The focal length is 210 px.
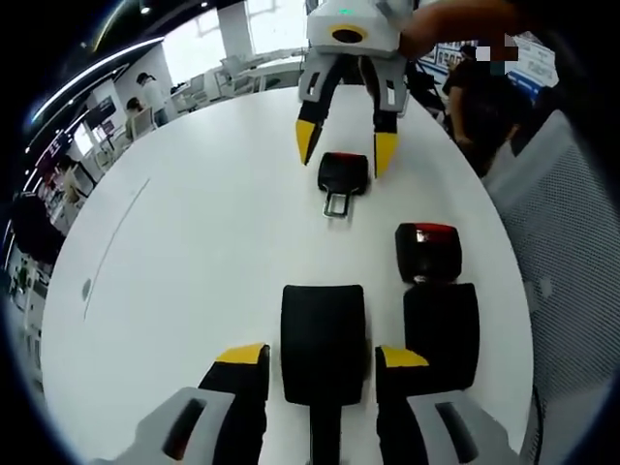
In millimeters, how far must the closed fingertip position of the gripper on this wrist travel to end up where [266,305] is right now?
65

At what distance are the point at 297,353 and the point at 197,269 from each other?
0.472 feet

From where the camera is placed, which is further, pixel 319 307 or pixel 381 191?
pixel 381 191

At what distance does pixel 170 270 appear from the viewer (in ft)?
0.598

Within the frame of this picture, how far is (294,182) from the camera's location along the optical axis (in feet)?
0.765

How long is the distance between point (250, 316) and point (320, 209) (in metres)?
0.123

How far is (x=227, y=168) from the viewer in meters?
0.265

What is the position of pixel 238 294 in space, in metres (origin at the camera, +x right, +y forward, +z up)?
(-0.069, 0.166, -0.043)

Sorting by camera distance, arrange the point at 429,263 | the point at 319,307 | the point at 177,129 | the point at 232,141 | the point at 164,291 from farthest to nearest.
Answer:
the point at 177,129
the point at 232,141
the point at 164,291
the point at 429,263
the point at 319,307

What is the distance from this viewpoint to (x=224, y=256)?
187 mm

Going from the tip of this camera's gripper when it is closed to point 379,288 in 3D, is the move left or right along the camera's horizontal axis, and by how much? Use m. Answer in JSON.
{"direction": "right", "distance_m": 0.046}

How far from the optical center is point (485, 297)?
0.472 feet

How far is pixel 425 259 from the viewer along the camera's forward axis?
14.0 centimetres

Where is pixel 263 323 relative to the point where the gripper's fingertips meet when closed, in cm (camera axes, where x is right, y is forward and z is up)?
(-4.8, 3.7, -0.3)

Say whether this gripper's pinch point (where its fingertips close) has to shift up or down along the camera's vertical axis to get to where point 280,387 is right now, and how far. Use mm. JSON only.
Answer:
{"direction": "down", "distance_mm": 47}

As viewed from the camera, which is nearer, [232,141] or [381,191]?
[381,191]

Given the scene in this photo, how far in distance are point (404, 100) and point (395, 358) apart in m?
0.204

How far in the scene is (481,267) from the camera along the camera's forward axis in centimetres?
16.0

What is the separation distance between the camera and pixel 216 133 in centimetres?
34.6

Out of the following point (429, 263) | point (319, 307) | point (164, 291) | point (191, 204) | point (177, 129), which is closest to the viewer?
point (319, 307)

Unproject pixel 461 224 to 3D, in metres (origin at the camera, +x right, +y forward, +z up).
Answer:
(0.159, 0.188, 0.024)

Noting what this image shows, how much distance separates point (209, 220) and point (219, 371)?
185 millimetres

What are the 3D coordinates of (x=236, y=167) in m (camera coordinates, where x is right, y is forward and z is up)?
(-0.118, 0.263, 0.113)

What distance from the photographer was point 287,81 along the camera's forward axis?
187.5 centimetres

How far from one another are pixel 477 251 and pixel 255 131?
38.7 cm

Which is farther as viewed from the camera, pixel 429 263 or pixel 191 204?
pixel 191 204
